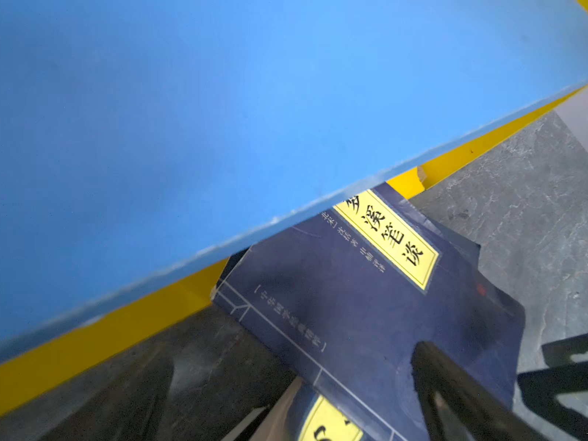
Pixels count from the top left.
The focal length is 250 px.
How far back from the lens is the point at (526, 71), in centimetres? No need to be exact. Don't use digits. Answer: Ten centimetres.
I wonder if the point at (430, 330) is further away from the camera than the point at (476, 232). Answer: No.
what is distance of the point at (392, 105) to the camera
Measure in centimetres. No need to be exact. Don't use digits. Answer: Eight centimetres.
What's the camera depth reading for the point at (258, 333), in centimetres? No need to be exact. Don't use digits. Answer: Thirteen centimetres.
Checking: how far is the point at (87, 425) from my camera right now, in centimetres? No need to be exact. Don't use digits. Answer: Six centimetres.
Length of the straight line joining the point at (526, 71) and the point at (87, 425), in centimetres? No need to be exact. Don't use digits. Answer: Eighteen centimetres.
